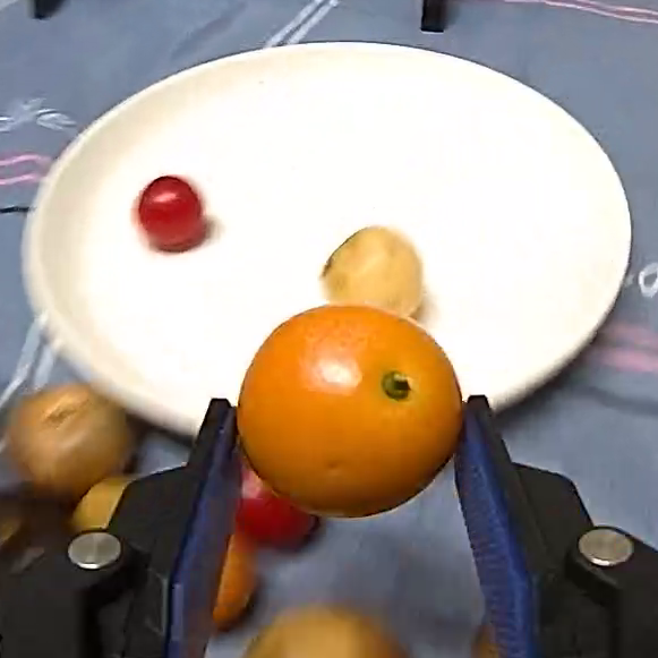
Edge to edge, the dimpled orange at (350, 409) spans 3.6cm.
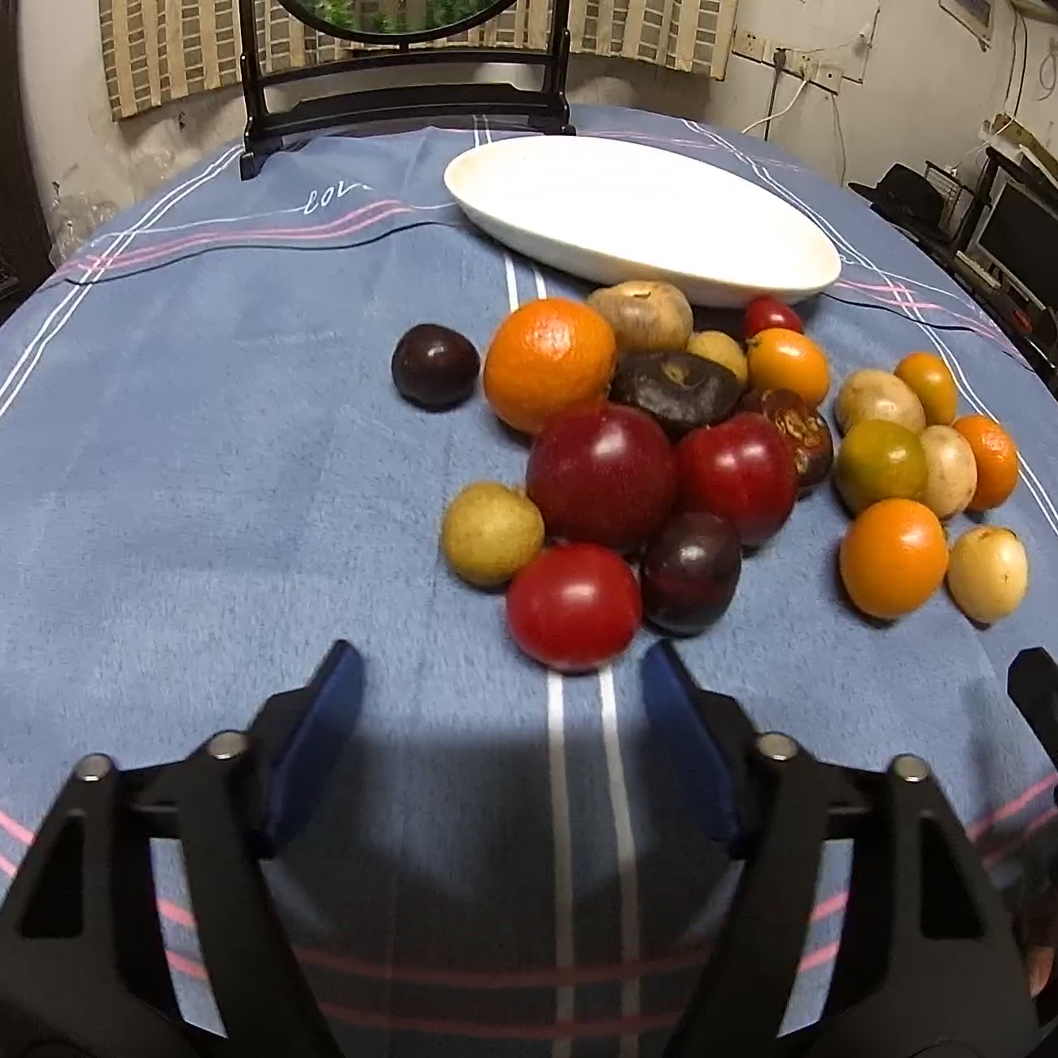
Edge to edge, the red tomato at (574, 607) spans 3.2cm.
